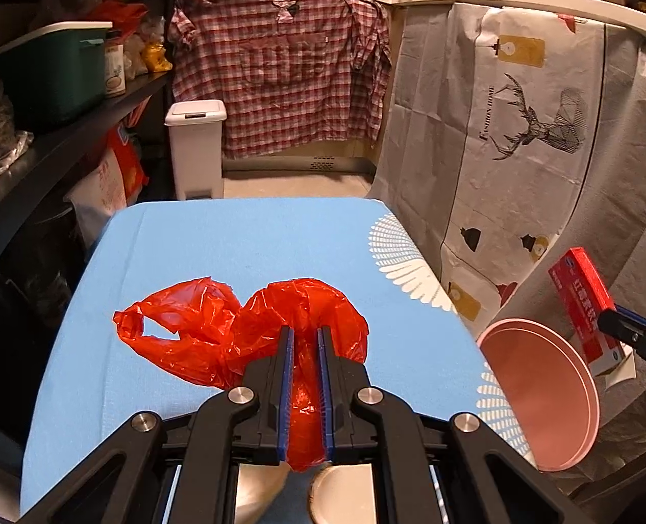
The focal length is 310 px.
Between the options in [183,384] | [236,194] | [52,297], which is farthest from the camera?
[236,194]

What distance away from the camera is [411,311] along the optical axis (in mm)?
362

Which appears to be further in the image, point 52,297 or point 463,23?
point 463,23

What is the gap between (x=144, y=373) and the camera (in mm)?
245

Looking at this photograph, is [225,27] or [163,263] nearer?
[163,263]

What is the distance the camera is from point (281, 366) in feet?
0.317

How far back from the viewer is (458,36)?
0.585m

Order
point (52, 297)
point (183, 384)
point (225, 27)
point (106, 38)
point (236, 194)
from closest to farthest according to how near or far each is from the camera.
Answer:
point (183, 384) → point (52, 297) → point (106, 38) → point (225, 27) → point (236, 194)

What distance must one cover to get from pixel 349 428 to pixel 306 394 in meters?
0.046

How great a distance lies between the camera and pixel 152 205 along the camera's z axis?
0.456 m

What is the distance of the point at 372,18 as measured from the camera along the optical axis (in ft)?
2.932

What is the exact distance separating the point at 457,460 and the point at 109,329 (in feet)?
1.096

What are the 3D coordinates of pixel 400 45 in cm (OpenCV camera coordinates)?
(29.6, -78.8, 92.5)

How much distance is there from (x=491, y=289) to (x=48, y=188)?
0.842 metres

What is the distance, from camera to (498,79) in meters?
0.490

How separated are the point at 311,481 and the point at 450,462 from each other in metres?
0.190

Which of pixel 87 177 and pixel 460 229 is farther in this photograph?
pixel 460 229

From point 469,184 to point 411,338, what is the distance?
501 mm

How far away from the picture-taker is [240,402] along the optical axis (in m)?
0.076

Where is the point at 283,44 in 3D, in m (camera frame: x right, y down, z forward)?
(-0.130, -0.778, 0.920)

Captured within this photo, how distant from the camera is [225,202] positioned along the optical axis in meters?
0.490

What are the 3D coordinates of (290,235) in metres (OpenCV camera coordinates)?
(-0.046, -0.038, 0.447)

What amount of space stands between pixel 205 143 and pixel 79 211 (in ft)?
1.803
